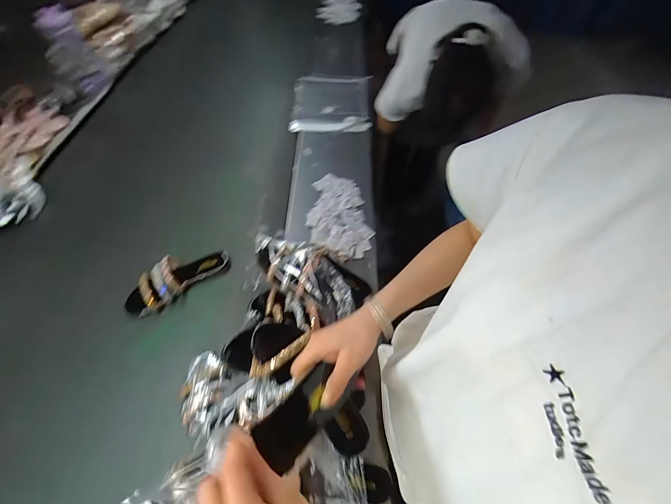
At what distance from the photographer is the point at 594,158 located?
0.664ft

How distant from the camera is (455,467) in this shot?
30.1 centimetres

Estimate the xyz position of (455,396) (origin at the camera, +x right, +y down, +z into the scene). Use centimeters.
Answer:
(11.1, 13.3, 29.1)

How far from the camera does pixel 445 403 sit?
1.007ft

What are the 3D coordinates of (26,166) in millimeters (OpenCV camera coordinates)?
(-943, -261, 962)

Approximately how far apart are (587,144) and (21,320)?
0.969 m

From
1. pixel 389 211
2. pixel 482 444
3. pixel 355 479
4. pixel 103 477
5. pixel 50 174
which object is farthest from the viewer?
pixel 389 211

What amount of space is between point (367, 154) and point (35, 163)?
1.093 meters

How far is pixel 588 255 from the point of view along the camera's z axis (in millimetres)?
195

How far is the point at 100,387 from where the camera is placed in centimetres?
69.9

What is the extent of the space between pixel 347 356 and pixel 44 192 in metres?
1.116

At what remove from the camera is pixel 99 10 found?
144.1cm

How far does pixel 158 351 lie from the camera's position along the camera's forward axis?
0.750 metres

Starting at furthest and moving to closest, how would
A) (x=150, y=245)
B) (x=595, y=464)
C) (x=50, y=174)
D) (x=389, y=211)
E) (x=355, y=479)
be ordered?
(x=389, y=211) > (x=150, y=245) > (x=50, y=174) > (x=355, y=479) > (x=595, y=464)

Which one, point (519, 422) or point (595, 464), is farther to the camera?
point (519, 422)

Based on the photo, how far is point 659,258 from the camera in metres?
0.166

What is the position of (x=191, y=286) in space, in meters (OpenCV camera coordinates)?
(-0.353, 0.084, 0.769)

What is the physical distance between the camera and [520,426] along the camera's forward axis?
0.746 feet

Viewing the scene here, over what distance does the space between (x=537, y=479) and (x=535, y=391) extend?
0.188 feet

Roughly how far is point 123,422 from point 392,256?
4.230 ft

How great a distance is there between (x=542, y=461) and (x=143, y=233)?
1311mm

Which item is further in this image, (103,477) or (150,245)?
(150,245)

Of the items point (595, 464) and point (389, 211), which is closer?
point (595, 464)
